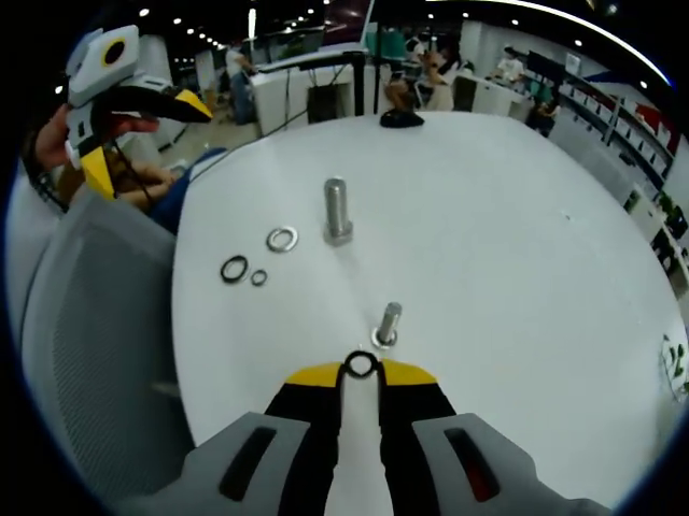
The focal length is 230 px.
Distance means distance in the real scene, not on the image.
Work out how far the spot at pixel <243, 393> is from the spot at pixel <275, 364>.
1.5 in or so.

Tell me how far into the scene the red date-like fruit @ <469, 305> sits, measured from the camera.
I can't see the red date-like fruit here.

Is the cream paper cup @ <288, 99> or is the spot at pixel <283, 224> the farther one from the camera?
No cream paper cup in view, so I can't say.

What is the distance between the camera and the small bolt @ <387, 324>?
5.5 in from the camera.

